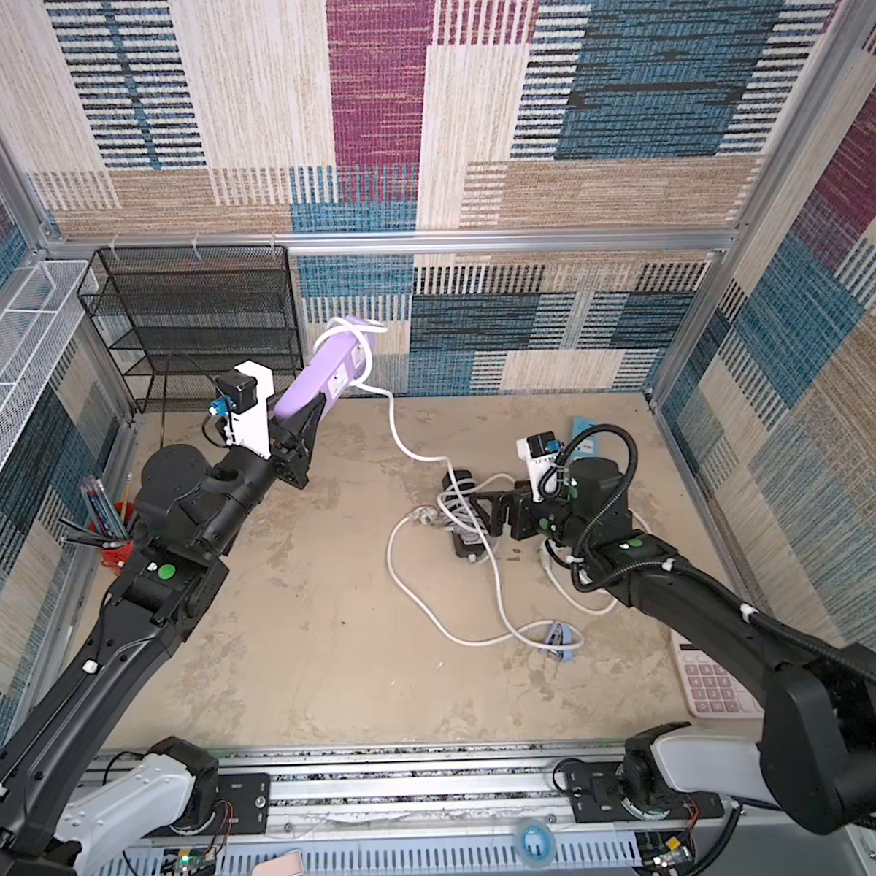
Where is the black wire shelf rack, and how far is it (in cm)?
(163, 311), 108.4 cm
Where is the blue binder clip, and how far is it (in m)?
(558, 640), 0.870 m
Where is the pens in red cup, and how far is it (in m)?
(107, 520), 0.914 m
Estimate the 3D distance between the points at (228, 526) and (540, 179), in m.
0.747
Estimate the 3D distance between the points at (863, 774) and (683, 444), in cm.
85.5
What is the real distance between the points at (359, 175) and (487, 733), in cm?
87.5
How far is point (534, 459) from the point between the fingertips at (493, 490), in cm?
11.5
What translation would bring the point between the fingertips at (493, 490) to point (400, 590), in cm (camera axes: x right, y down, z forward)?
-14.2, 17.2, 6.5
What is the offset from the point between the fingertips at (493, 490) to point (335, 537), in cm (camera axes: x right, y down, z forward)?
-25.7, 9.7, 15.7
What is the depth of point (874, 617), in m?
0.735
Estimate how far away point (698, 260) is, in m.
1.020
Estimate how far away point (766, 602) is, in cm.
94.5
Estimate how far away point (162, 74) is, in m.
0.763
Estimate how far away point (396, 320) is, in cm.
111.9
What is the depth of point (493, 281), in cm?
105.4
